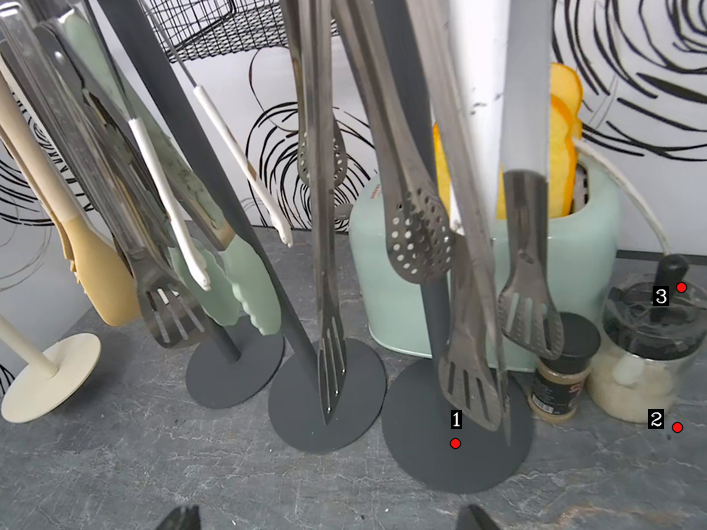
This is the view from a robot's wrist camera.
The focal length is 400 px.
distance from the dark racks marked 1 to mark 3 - 21 cm
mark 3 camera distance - 30 cm
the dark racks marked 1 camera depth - 37 cm
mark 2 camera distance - 34 cm
